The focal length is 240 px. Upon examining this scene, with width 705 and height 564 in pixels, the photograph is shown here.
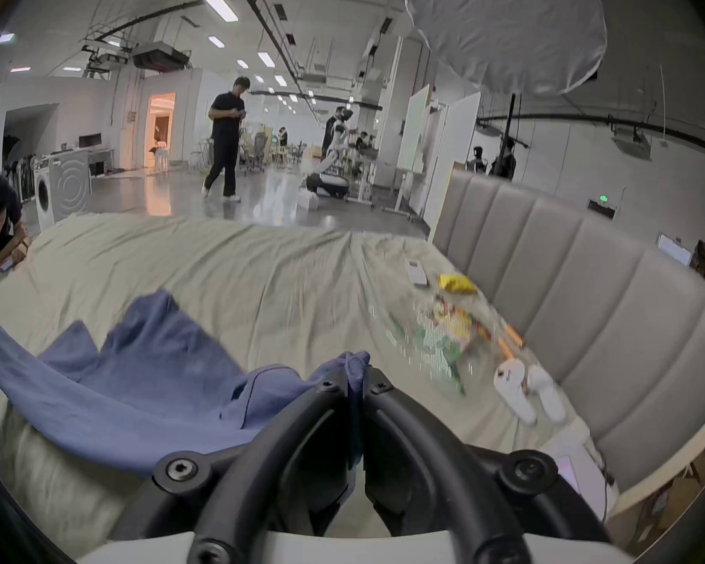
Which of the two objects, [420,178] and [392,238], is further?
[420,178]

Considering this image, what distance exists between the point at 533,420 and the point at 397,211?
12.031 ft

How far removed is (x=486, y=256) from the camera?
0.66 m

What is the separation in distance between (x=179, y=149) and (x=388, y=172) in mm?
5737

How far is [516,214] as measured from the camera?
1.778ft

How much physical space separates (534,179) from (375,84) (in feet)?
18.98

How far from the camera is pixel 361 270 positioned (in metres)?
0.69

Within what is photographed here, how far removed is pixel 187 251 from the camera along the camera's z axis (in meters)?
0.61

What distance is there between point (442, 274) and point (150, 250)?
93.7 cm

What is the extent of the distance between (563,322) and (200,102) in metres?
7.92

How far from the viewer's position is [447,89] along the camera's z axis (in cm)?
469.1

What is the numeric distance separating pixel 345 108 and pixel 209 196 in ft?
8.30

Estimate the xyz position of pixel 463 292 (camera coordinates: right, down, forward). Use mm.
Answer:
(322, 33, 661)

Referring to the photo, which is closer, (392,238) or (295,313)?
(295,313)

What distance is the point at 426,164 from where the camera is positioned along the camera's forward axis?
3.34m

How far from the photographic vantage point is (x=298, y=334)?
0.44m

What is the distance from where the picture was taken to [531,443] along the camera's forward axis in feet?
0.88

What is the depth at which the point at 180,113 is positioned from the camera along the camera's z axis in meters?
4.45

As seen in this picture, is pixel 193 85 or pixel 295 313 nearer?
pixel 295 313

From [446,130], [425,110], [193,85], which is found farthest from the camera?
[193,85]

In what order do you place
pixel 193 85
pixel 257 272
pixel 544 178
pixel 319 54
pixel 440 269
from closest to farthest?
pixel 257 272
pixel 440 269
pixel 193 85
pixel 319 54
pixel 544 178

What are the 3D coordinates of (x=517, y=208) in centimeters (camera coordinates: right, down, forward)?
(44.5, -19.3, 53.5)

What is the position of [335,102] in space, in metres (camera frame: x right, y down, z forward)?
(-0.511, -5.148, 5.746)
